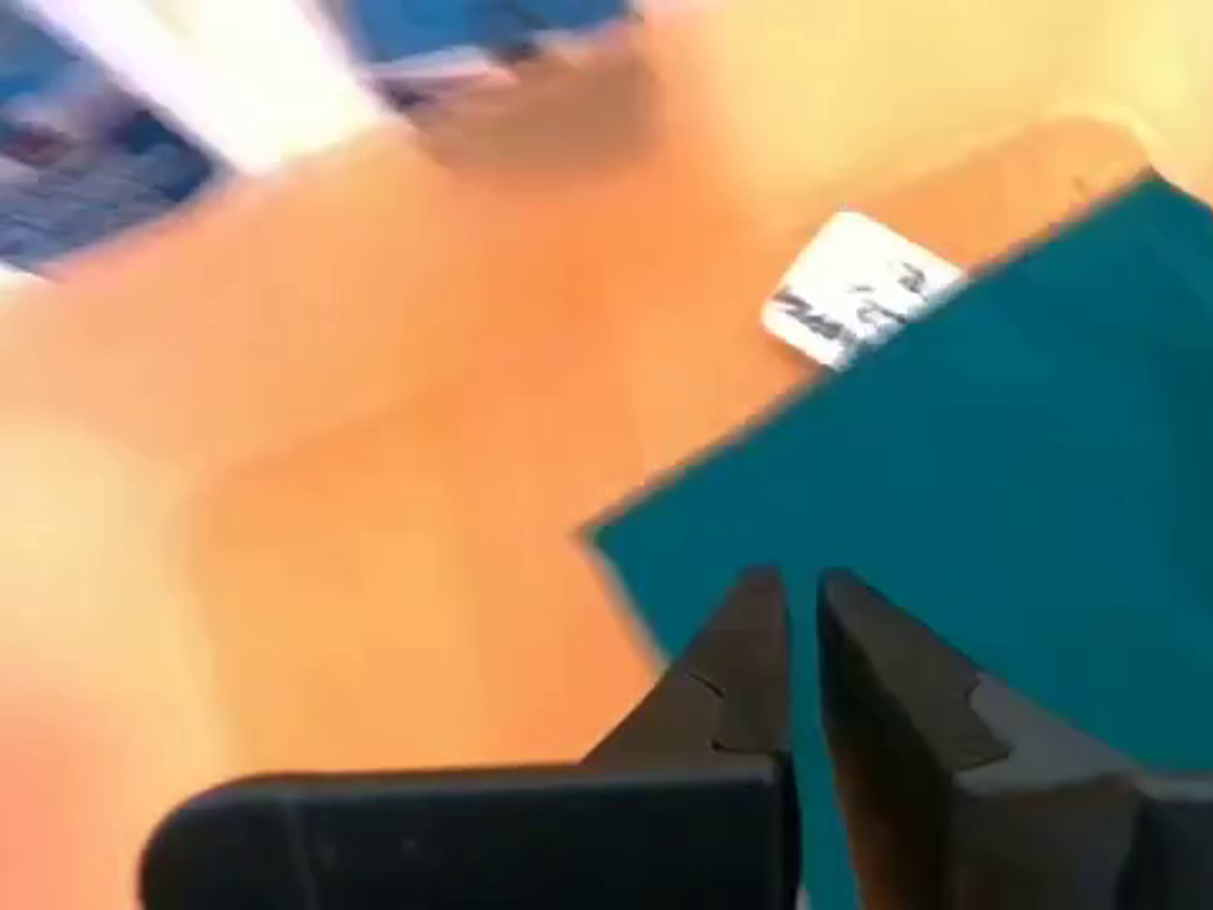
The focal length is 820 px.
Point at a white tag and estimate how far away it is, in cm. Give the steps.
Location: (857, 286)
Edges: (816, 361), (900, 235)
Size in the image = √((900 - 816)² + (361 - 235)²) = 151 px
True size ≈ 3.3 cm
Depth = focal length · true size / size in the image = 820 · 3.3 / 151 = 17.9 cm
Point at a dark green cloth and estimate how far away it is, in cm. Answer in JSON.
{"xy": [1105, 481], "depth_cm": 12.8}
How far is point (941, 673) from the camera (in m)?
0.073
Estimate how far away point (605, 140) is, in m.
0.186
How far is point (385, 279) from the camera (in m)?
0.183
